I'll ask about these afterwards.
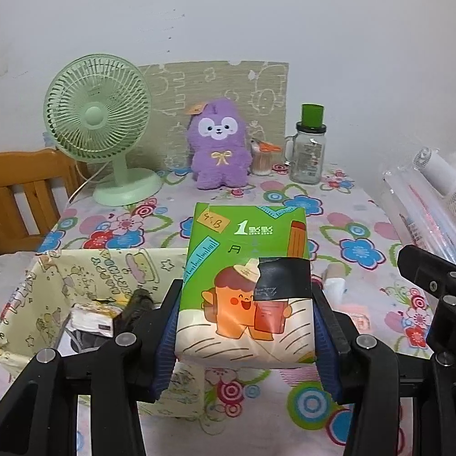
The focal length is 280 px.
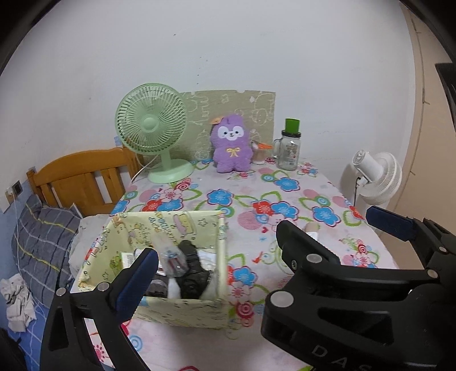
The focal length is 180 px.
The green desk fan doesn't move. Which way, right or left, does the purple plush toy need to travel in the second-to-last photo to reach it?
left
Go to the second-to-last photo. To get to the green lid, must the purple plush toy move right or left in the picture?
right
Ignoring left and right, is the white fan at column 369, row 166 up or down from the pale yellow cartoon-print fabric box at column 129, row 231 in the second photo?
up
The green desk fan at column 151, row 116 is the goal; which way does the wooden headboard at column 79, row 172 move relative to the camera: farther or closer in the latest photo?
closer
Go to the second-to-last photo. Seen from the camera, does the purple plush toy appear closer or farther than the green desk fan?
farther
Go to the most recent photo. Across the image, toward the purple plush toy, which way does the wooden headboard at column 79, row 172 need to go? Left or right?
right
